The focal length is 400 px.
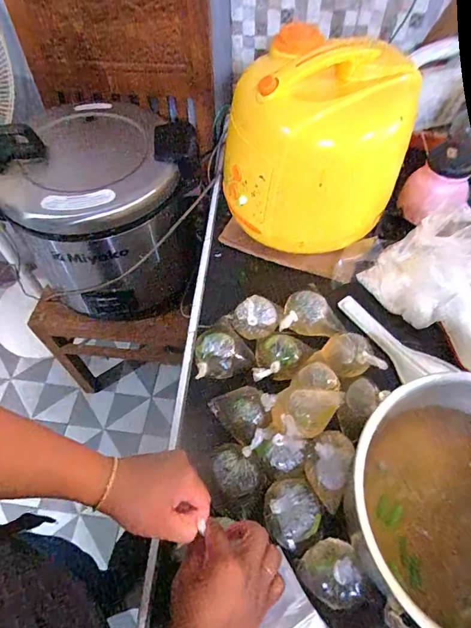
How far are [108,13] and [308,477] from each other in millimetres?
925

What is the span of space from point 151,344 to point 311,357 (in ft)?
2.015

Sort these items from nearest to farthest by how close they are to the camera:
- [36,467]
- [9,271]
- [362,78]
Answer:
1. [36,467]
2. [362,78]
3. [9,271]

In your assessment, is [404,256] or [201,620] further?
[404,256]

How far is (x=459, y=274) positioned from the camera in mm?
572

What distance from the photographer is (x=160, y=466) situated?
396 millimetres

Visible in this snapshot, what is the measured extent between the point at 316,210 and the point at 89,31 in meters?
0.642

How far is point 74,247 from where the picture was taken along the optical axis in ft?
2.496

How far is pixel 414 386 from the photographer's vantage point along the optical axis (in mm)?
443

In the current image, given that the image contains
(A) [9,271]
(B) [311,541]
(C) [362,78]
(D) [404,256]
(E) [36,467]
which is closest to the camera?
(E) [36,467]

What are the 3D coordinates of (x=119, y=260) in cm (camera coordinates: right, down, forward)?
(-23.5, -10.7, 81.4)

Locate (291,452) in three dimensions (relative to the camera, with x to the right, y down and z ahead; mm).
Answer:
(70, 171, 499)

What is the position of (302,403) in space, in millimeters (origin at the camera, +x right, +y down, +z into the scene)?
(85, 113, 509)

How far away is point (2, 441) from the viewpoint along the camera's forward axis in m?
0.342

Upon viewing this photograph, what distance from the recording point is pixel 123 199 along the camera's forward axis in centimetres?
73.6

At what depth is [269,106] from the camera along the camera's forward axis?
0.566 meters

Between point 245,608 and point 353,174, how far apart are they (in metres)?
0.544

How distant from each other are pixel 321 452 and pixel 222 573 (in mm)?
171

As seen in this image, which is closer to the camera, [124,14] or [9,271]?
[124,14]

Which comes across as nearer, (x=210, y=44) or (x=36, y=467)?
(x=36, y=467)

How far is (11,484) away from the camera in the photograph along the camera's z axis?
0.337 metres

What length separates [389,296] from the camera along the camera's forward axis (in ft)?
2.107

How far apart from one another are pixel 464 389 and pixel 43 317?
3.083ft
